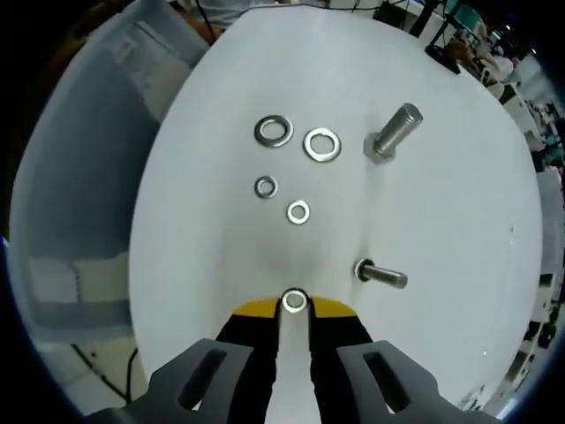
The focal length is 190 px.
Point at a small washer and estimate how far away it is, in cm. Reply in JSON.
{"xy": [298, 203], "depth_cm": 15.1}
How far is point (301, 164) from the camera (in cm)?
15.6
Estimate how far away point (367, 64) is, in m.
0.18
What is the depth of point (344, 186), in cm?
15.3
